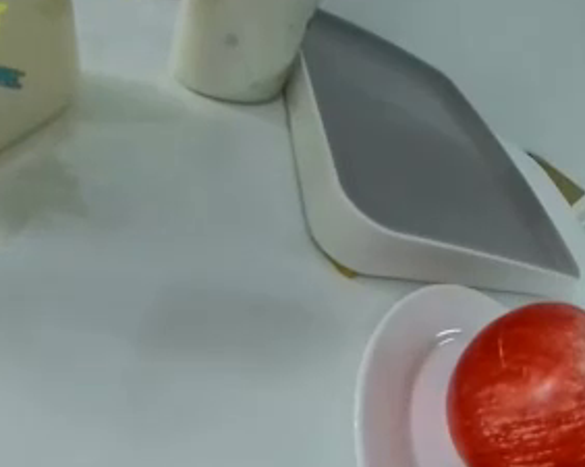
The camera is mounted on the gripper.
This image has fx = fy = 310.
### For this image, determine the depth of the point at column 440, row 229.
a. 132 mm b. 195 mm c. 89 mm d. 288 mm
b

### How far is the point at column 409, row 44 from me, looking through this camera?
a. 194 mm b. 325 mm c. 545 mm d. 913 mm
c

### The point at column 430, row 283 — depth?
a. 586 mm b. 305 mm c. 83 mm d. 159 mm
d

